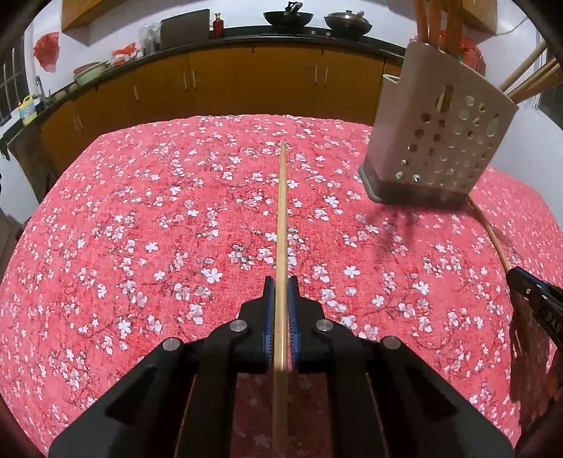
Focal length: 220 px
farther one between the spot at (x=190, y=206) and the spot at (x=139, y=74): the spot at (x=139, y=74)
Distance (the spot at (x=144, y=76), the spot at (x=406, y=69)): 147.4 centimeters
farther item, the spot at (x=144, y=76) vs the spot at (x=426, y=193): the spot at (x=144, y=76)
